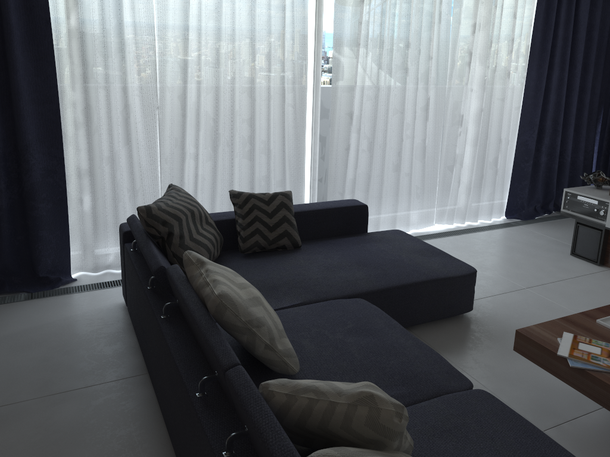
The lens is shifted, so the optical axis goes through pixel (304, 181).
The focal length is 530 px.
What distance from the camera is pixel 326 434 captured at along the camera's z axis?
4.55ft

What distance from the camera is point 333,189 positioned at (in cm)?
423

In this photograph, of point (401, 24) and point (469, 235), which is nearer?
point (401, 24)

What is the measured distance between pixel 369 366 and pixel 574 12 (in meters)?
4.38

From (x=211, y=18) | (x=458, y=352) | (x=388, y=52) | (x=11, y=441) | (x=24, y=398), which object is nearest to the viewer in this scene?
(x=11, y=441)

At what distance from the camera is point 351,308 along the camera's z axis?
2529mm

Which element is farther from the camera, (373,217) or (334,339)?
(373,217)

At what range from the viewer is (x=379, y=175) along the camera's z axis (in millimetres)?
4366

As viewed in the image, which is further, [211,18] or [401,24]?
[401,24]

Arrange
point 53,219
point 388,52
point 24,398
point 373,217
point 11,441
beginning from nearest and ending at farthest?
point 11,441 < point 24,398 < point 53,219 < point 388,52 < point 373,217

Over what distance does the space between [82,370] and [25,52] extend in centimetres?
184

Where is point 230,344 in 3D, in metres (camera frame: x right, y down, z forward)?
(-0.30, 0.67, 2.16)

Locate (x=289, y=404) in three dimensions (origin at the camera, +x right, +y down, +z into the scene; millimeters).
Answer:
(-40, 580, 1370)

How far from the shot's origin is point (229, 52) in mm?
3659

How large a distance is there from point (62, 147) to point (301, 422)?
8.39 ft

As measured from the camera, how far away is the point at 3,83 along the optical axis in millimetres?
3091

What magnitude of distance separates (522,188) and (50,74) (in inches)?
165

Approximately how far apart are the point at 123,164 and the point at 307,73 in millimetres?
1480

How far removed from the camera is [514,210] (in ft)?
17.0

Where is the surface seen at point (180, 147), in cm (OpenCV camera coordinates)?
(-86, -24, 361)

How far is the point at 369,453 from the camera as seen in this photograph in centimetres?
121

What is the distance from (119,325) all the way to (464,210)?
127 inches

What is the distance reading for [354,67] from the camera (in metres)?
3.99
